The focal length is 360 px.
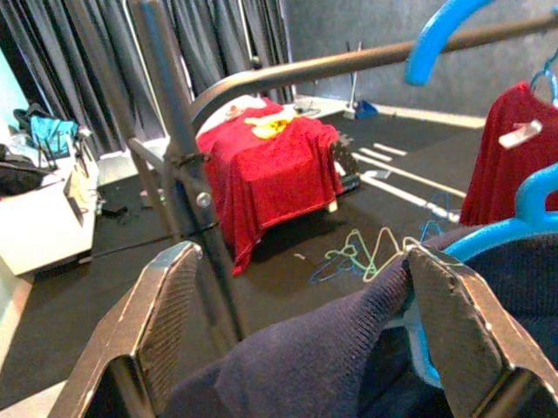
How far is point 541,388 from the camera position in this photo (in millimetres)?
62

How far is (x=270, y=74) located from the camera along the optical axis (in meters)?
0.41

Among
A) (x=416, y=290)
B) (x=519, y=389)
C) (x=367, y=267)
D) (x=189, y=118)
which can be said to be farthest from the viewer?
(x=367, y=267)

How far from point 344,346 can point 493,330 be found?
0.05 metres

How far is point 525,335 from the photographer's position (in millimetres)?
68

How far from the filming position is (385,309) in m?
0.11

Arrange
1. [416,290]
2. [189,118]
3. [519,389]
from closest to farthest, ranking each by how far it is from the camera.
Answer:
[519,389] < [416,290] < [189,118]

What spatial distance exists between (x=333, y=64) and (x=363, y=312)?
0.38 m

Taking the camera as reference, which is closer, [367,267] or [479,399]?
[479,399]

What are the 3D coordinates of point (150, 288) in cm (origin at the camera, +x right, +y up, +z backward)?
(-2.9, -1.8, -7.8)

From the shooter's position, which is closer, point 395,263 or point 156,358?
point 156,358

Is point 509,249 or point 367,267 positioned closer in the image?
point 509,249

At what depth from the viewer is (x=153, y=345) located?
0.07 metres

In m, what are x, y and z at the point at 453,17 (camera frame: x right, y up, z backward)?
(0.060, 0.066, -0.122)

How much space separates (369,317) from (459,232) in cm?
4.5

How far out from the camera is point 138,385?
0.217 ft

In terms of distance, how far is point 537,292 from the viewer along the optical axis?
0.400ft

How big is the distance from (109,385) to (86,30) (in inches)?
37.54

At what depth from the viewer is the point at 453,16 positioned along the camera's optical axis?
122mm

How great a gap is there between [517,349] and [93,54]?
3.205ft

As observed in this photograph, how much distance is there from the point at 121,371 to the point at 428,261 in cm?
7.6

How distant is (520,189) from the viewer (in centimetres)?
11.2

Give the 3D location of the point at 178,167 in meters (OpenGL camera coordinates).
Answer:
(-0.118, 0.047, -0.410)
